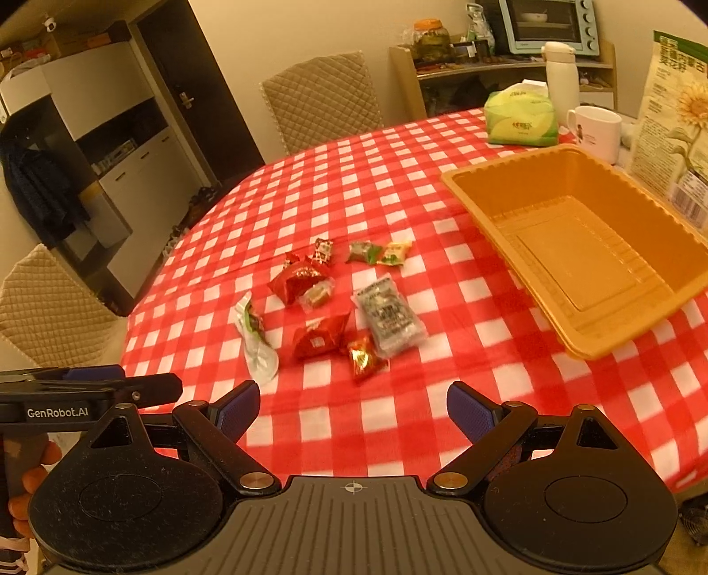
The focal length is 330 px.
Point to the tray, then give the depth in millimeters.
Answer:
(610,336), 168 millimeters

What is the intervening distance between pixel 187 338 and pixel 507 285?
1.297 feet

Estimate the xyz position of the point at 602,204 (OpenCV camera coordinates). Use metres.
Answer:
(0.308, -0.126, 0.310)

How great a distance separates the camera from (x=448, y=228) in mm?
387

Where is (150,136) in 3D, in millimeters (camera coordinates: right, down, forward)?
(-1883, -1577, 2349)

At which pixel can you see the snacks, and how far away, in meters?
[321,337], 0.305 meters

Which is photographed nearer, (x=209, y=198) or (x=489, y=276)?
(x=489, y=276)

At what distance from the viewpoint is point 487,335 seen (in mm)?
276

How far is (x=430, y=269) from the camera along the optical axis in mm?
352

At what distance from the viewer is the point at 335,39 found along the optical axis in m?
1.078

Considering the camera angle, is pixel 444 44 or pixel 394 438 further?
pixel 444 44

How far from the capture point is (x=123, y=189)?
1.909 meters

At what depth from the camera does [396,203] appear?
0.464 meters

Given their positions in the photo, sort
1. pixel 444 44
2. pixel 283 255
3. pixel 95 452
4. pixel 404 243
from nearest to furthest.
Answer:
pixel 95 452
pixel 404 243
pixel 283 255
pixel 444 44

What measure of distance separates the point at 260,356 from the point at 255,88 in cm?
142.4

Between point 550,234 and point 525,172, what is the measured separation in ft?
0.288

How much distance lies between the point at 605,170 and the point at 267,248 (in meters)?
0.487

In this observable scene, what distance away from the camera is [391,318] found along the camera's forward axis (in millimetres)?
299

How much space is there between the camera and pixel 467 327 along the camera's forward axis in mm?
290
